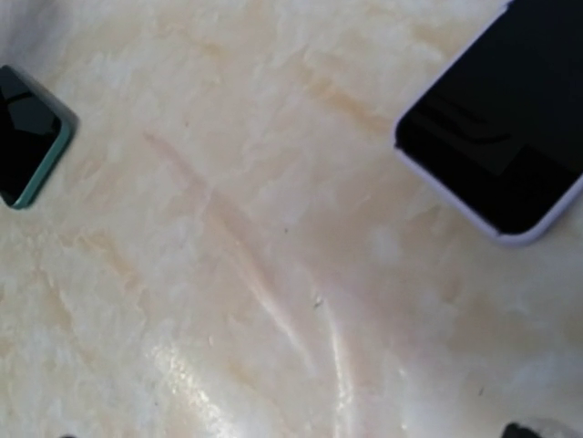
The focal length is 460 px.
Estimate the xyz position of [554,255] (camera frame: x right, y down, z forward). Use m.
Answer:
(0.101, 0.014, 0.161)

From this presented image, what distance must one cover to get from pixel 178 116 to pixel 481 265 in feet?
0.583

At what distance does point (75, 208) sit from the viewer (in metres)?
0.272

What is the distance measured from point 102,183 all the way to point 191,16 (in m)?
0.118

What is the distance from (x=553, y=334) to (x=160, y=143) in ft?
0.706

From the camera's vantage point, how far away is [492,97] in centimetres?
17.5

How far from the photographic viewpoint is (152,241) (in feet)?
0.786

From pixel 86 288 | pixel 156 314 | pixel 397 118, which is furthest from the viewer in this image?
pixel 86 288

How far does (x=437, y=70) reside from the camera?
0.200 metres

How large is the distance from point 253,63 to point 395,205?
11.4 centimetres

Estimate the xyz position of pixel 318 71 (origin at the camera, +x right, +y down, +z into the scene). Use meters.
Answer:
(0.016, -0.074, 0.226)

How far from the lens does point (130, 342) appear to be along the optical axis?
0.749 feet

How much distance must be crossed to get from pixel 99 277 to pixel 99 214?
3.8 cm

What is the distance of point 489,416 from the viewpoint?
155 mm

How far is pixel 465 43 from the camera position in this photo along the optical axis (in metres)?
0.198

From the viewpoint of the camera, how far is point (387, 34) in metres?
0.216

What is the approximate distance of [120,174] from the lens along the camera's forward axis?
263mm

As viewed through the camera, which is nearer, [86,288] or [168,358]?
[168,358]

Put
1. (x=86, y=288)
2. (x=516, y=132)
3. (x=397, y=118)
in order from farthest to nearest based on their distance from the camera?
1. (x=86, y=288)
2. (x=397, y=118)
3. (x=516, y=132)

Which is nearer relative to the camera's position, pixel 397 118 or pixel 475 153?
pixel 475 153

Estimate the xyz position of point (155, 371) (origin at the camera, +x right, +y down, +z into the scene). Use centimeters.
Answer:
(-6.5, 7.5, 21.8)

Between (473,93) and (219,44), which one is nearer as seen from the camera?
(473,93)

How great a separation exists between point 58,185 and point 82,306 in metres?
0.086
